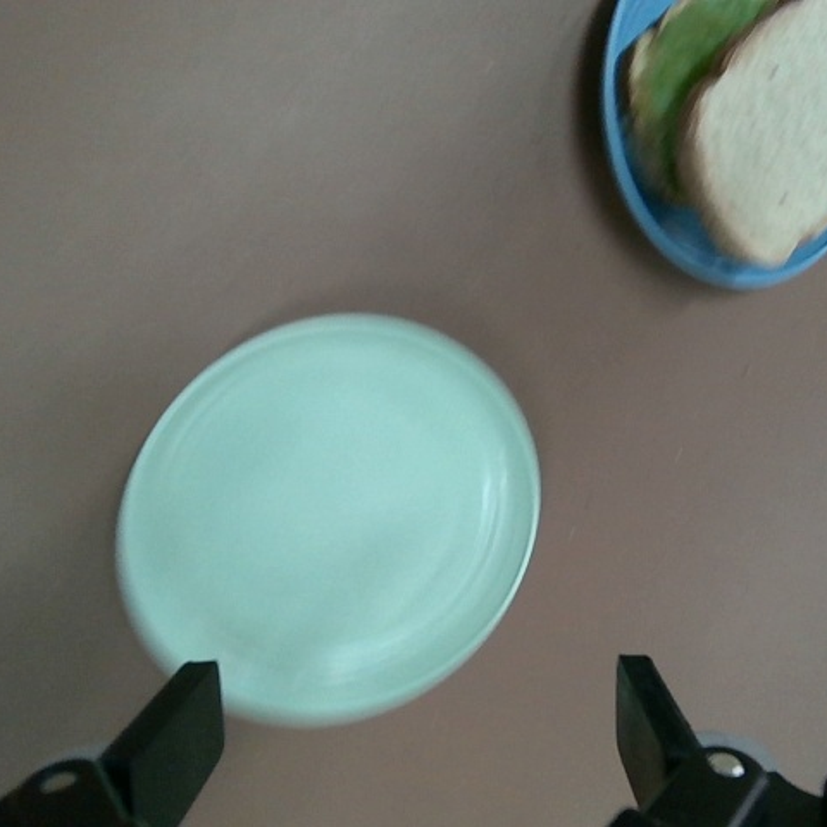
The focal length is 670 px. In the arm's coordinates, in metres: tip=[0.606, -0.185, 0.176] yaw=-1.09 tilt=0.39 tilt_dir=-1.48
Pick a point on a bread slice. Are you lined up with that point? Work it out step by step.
Bread slice: pixel (802, 112)
Where the gripper would land: (315, 471)
Gap right in the picture ~ 0.248 m
Gap up in the picture ~ 0.171 m
Picture right, in the arm's axes = (cos(yaw), sin(yaw)) = (cos(-1.09), sin(-1.09)) = (0.462, -0.887)
Picture up, in the arm's axes = (-sin(yaw), cos(yaw)) = (0.887, 0.462)
Move = gap right * picture right + gap up * picture up = 0.248 * (0.462, -0.887) + 0.171 * (0.887, 0.462) = (0.266, -0.141) m
Goal = tip + move = (0.606, -0.185) + (0.266, -0.141) = (0.872, -0.326) m
Distance to move = sqrt(0.266**2 + (-0.141)**2) = 0.301 m
Lined up (within 0.02 m)? 0.301 >= 0.02, so no
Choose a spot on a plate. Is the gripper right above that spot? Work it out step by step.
Plate: pixel (328, 516)
Where the gripper would land: (315, 471)
Gap right in the picture ~ 0.005 m
Gap up in the picture ~ -0.024 m
Picture right, in the arm's axes = (cos(yaw), sin(yaw)) = (cos(-1.09), sin(-1.09)) = (0.462, -0.887)
Picture up, in the arm's axes = (-sin(yaw), cos(yaw)) = (0.887, 0.462)
Move = gap right * picture right + gap up * picture up = 0.005 * (0.462, -0.887) + (-0.024) * (0.887, 0.462) = (-0.019, -0.016) m
Goal = tip + move = (0.606, -0.185) + (-0.019, -0.016) = (0.587, -0.201) m
Distance to move = sqrt((-0.019)**2 + (-0.016)**2) = 0.025 m
Lined up (within 0.02 m)? 0.025 >= 0.02, so no
